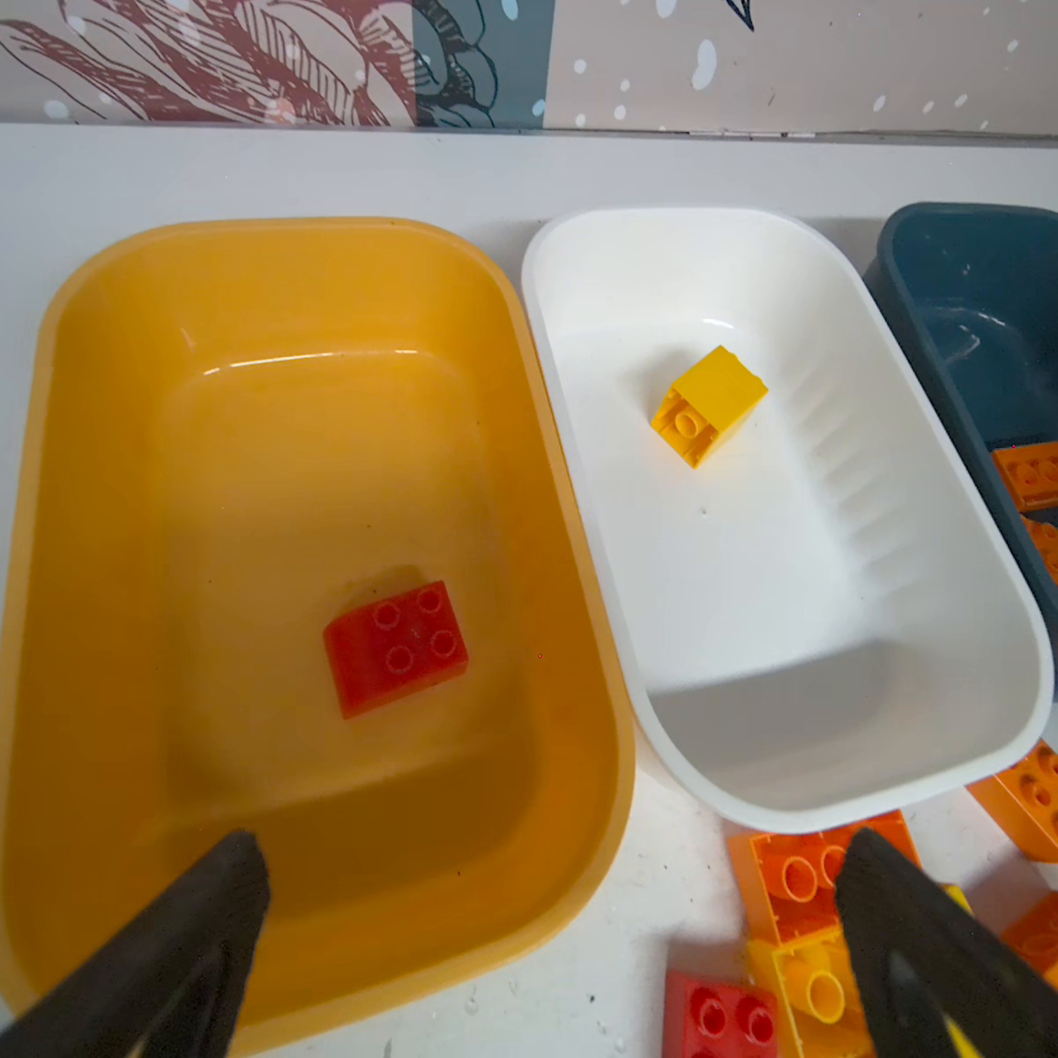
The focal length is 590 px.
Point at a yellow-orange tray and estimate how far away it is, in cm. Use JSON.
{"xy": [88, 457], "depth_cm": 19.9}
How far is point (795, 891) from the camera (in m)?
0.209
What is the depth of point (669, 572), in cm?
26.7
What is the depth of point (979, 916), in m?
0.233
